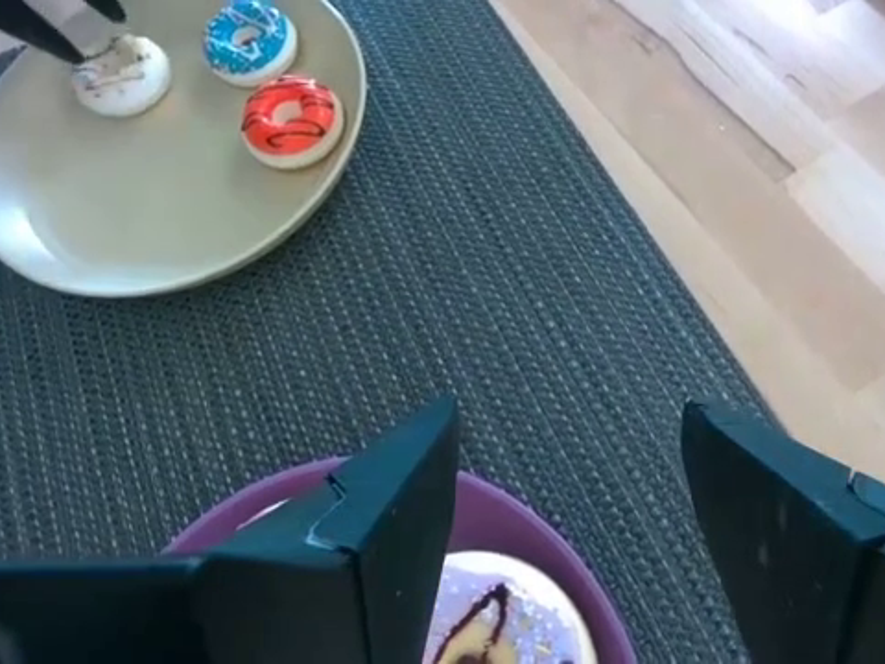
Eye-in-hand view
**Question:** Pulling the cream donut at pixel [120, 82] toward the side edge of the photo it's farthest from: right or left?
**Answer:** right

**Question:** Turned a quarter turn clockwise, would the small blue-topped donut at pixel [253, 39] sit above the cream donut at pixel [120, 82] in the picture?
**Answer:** no

